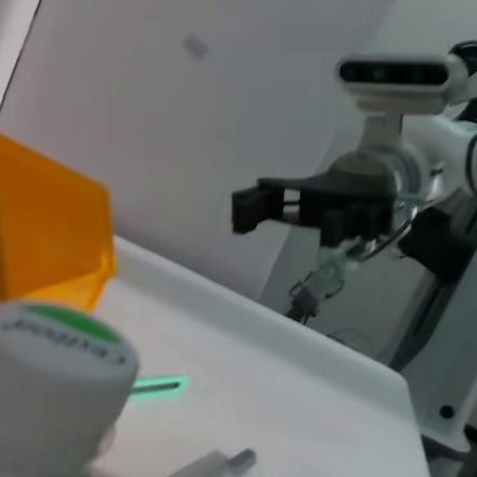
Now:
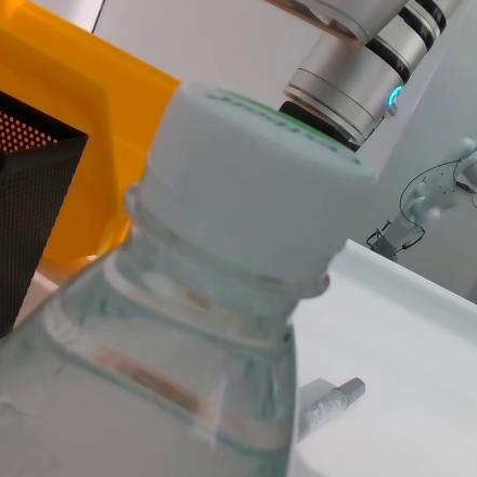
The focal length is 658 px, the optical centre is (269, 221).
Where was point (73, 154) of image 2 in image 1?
out of view
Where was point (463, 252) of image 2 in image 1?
[383, 300]
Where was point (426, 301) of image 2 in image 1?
[327, 363]
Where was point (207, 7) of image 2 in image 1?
[115, 88]
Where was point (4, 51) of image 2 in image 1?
out of view
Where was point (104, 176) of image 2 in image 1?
out of view
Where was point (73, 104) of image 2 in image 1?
out of view
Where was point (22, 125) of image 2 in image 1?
out of view
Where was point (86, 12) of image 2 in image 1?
out of view
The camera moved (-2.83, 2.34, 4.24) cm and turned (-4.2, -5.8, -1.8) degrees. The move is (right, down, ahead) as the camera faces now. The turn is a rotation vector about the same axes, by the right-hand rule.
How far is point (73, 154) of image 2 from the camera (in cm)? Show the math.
Match in image 1: out of view, so can't triangulate
Depth by eye ≈ 29.3 cm
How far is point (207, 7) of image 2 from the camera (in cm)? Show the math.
Match in image 1: (115, 88)
Lens distortion: small
With the camera's turn undone = (115, 88) rotated by (4.2, 5.8, 1.8) degrees = (187, 36)
Disparity in y = 36 - 7 = 29 px
Pixels from centre = 36 - 221 = -185 px
Depth = (focal length · move down - pixels from centre · move ahead) / disparity = (658 · 2.34 - (-185) · 4.24) / 29 = (1539.72 - (-784.4)) / 29 = 2324.12 / 29 = 80.1 cm
